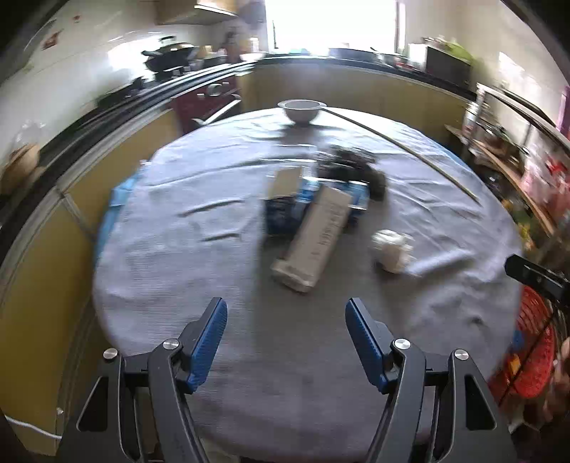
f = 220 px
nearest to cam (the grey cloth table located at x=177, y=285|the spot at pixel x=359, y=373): The spot at pixel x=359, y=373
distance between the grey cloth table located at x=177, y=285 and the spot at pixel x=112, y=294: 0.108 meters
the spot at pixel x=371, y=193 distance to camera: 0.315 meters
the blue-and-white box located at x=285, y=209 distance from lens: 0.238 meters
